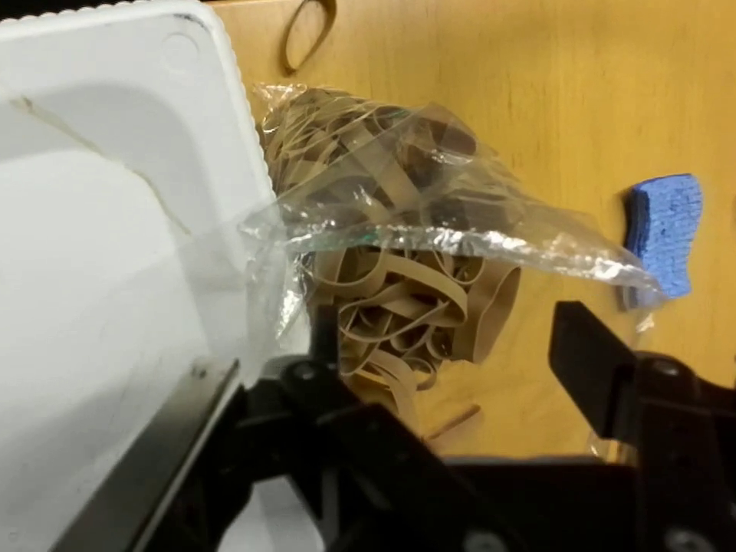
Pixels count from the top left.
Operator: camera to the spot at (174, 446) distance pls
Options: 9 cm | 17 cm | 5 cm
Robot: 9 cm
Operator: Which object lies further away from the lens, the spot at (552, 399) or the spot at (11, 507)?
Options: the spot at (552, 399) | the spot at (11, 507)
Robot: the spot at (552, 399)
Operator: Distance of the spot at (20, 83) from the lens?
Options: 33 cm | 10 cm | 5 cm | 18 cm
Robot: 18 cm
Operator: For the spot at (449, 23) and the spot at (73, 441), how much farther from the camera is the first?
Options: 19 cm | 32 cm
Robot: 19 cm
